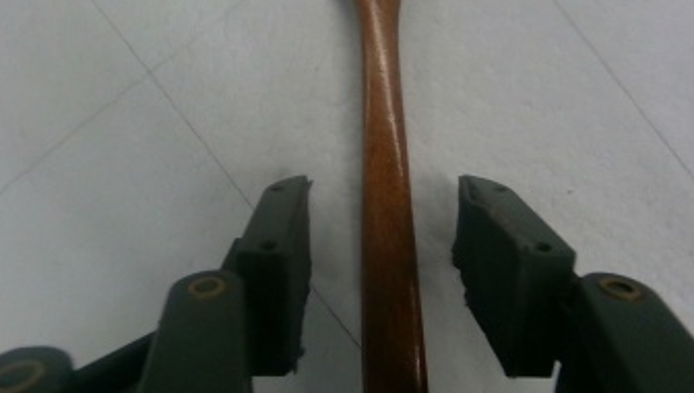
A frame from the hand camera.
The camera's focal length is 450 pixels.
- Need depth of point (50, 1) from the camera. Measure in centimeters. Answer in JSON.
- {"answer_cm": 11.6}
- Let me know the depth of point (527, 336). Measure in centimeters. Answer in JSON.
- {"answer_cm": 7.2}
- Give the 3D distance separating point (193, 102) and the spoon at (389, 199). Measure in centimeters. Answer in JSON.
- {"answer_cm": 6.0}
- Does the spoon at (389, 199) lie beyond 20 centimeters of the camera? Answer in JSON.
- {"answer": false}
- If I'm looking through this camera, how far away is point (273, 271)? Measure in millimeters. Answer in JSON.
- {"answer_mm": 70}
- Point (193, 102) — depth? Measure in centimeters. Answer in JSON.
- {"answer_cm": 11.7}
